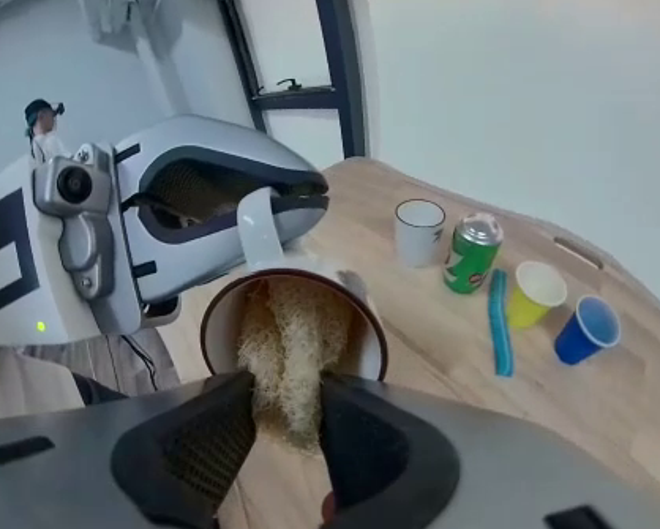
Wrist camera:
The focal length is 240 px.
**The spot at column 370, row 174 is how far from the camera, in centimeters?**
around 67.1 cm

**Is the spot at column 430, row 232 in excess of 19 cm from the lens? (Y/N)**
Y

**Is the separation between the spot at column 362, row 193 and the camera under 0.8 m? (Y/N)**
Y

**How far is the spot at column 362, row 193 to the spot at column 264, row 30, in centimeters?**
around 130.5 cm

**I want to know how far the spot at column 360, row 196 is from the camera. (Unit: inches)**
around 23.0 in

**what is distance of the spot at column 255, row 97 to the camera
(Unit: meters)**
around 1.392 m

